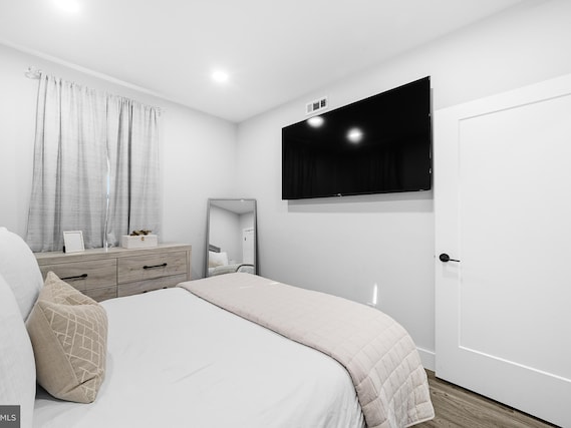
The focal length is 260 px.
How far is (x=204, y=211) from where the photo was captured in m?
3.62

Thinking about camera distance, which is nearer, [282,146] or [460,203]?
[460,203]

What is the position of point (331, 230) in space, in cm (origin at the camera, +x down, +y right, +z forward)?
(17, 49, 289)

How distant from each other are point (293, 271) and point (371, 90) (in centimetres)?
213

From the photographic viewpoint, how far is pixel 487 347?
1.90 m

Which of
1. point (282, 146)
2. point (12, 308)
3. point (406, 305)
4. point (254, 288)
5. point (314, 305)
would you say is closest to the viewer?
point (12, 308)

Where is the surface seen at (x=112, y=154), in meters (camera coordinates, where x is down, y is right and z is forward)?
(-0.64, -1.89, 2.78)

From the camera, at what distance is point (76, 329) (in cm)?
84

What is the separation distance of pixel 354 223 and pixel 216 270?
1.94m

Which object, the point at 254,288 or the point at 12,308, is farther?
the point at 254,288

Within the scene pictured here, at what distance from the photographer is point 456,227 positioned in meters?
2.04

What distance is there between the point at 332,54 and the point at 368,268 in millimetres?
1996

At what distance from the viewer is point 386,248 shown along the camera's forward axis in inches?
97.1

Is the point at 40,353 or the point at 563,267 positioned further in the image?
the point at 563,267

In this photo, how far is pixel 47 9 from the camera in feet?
5.79

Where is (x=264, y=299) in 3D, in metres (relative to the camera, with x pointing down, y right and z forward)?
(0.56, -0.14, 1.72)

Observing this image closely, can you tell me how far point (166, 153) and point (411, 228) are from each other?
286 cm

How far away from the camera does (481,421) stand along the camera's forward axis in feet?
5.47

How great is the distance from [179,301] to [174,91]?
2455 millimetres

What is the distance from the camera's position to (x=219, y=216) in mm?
3698

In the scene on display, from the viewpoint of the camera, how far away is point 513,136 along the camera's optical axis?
1.83m

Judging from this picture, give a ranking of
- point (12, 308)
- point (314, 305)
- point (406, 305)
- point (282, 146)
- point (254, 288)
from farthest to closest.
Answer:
1. point (282, 146)
2. point (406, 305)
3. point (254, 288)
4. point (314, 305)
5. point (12, 308)

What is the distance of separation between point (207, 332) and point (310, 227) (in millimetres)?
1969
